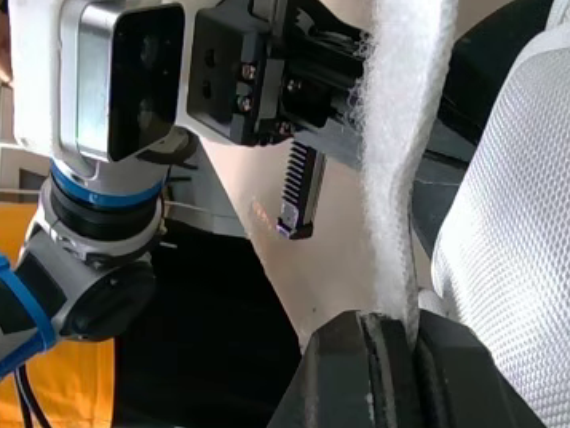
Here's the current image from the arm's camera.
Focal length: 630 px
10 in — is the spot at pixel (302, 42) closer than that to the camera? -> Yes
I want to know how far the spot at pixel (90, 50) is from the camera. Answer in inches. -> 7.4 in
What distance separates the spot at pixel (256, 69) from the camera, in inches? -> 8.0 in
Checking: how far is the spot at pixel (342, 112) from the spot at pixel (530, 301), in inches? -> 4.0 in
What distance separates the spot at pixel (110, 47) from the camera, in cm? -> 18.4 cm
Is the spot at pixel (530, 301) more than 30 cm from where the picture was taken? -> No
